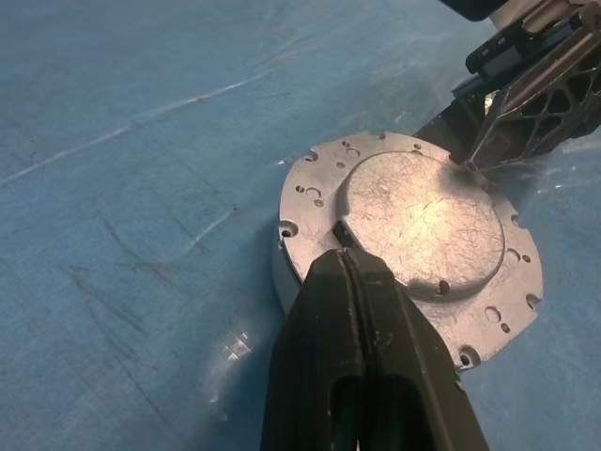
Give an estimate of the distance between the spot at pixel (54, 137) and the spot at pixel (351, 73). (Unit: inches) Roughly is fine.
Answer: 7
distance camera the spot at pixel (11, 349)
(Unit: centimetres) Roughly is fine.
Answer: 12
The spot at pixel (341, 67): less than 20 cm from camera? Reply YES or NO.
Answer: NO
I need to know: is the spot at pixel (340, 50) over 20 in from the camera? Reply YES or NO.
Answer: NO
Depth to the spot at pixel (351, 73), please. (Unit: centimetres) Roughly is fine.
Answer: 24
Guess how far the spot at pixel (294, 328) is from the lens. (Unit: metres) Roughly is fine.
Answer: 0.07
